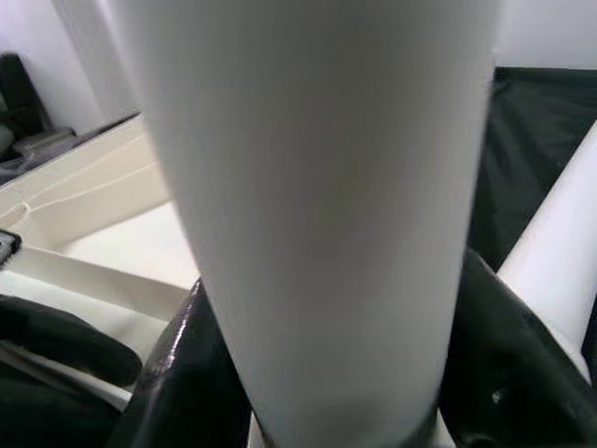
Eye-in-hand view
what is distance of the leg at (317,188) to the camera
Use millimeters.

About 49 mm from the camera.

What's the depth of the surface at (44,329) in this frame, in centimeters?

Roughly 17.0 cm.

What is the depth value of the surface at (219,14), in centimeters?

Approximately 4.1 cm.

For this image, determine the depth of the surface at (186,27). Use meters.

The camera is 0.042 m from the surface at (186,27).

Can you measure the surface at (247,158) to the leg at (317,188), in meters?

The distance is about 0.010 m.

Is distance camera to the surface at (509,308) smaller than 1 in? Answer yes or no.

no

